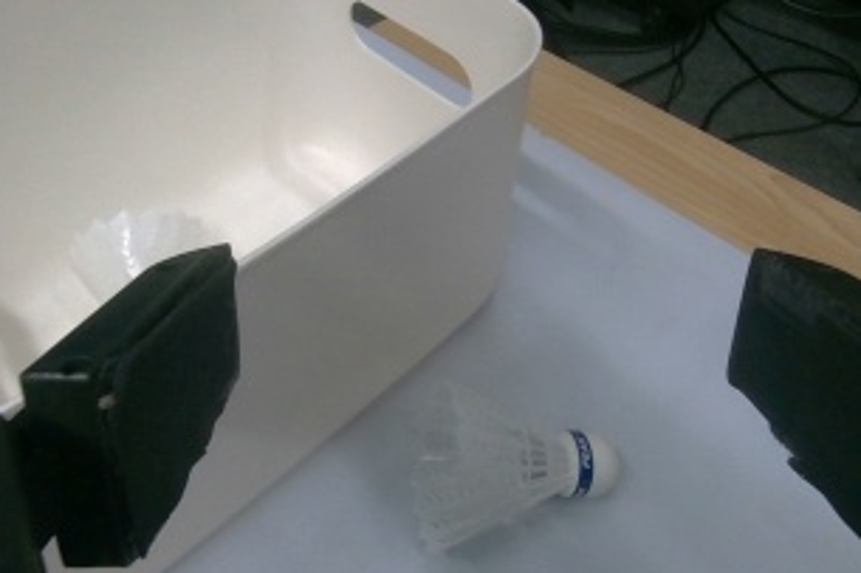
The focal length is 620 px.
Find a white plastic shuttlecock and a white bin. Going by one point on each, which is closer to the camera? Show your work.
White plastic shuttlecock: pixel (131, 241), depth ≈ 26.9 cm
White bin: pixel (151, 77), depth ≈ 29.7 cm
Depths: 26.9 < 29.7
Answer: white plastic shuttlecock
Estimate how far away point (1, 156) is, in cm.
26.9
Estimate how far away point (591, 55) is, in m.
1.487
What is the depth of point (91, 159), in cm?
29.9
